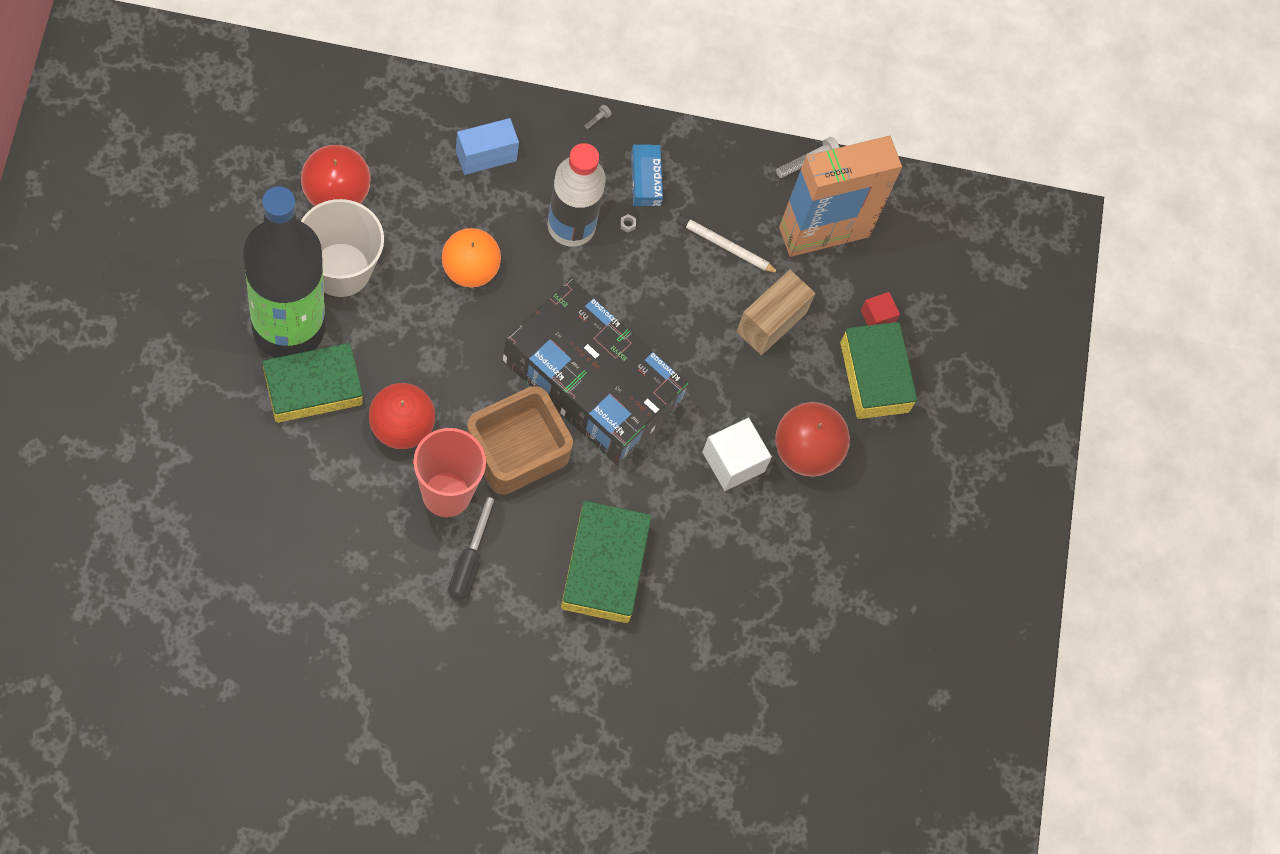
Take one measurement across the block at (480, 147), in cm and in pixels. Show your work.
Actual size ≈ 6.7 cm
Edge pixels: (457, 154), (517, 138)
Size in pixels = √((517 - 457)² + (154 - 138)²) = 62 px
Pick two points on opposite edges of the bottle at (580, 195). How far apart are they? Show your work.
Actual size ≈ 5.1 cm
Edge pixels: (553, 190), (601, 199)
Size in pixels = √((601 - 553)² + (199 - 190)²) = 49 px
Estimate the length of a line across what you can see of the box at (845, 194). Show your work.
Actual size ≈ 12.2 cm
Edge pixels: (786, 209), (894, 182)
Size in pixels = √((894 - 786)² + (209 - 182)²) = 111 px
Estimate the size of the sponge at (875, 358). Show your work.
Actual size ≈ 9.8 cm
Edge pixels: (868, 325), (888, 414)
Size in pixels = √((888 - 868)² + (414 - 325)²) = 91 px
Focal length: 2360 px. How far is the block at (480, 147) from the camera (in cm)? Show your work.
Depth = focal length × actual size / size in pixels = 2360 × 6.7 / 62 = 255.0 cm
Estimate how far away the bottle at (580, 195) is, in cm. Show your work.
Depth = focal length × actual size / size in pixels = 2360 × 5.1 / 49 = 245.6 cm
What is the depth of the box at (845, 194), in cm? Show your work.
Depth = focal length × actual size / size in pixels = 2360 × 12.2 / 111 = 259.4 cm
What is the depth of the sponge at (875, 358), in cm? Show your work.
Depth = focal length × actual size / size in pixels = 2360 × 9.8 / 91 = 254.2 cm
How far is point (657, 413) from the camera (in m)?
2.425
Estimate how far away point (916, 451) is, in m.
2.508
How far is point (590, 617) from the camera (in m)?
2.405
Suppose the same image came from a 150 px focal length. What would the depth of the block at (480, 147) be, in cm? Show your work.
Depth = focal length × actual size / size in pixels = 150 × 6.7 / 62 = 16.2 cm
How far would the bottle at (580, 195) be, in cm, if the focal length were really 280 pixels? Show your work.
Depth = focal length × actual size / size in pixels = 280 × 5.1 / 49 = 29.1 cm
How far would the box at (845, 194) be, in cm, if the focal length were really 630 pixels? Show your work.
Depth = focal length × actual size / size in pixels = 630 × 12.2 / 111 = 69.2 cm
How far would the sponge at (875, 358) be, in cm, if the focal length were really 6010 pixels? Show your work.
Depth = focal length × actual size / size in pixels = 6010 × 9.8 / 91 = 647.2 cm
